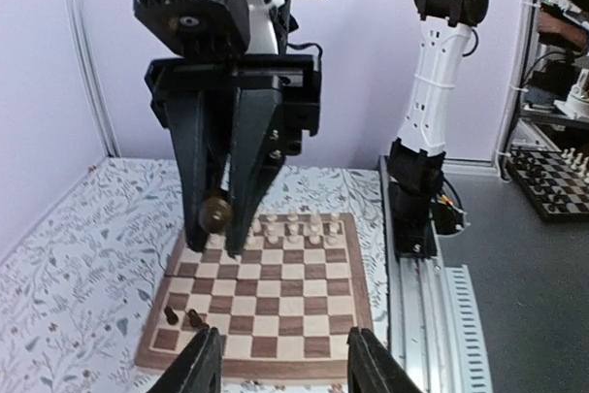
The forward distance from the fingertips along the approach axis to the board seen at (284, 302) is 23.2 centimeters.
